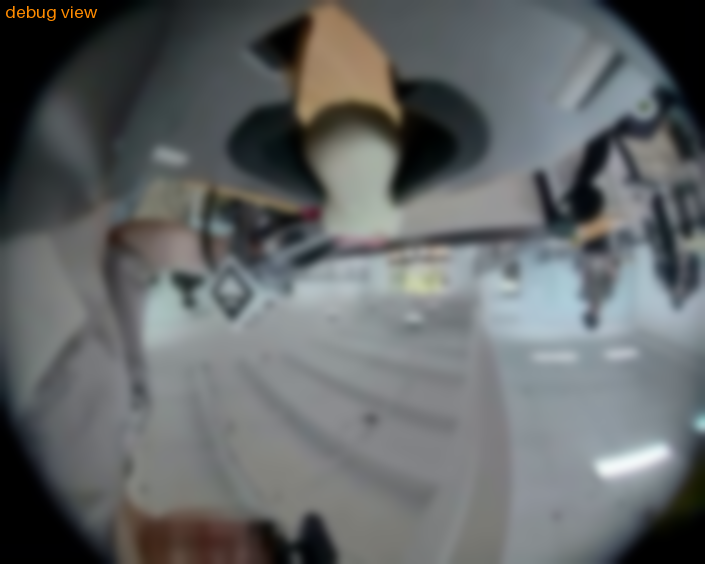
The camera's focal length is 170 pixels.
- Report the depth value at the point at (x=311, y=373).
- 4.31 metres.
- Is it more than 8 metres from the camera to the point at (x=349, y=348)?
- No.
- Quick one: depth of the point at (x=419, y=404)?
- 2.88 metres.
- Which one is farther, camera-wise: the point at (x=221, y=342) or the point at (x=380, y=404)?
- The point at (x=221, y=342).
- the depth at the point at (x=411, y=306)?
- 6.34 metres.
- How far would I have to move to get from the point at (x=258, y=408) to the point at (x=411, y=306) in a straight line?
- 5.85 metres.
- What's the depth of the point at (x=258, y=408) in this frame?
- 2.74 metres.
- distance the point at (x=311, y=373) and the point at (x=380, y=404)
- 2.19 metres.
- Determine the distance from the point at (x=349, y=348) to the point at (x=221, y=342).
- 4.36 metres.
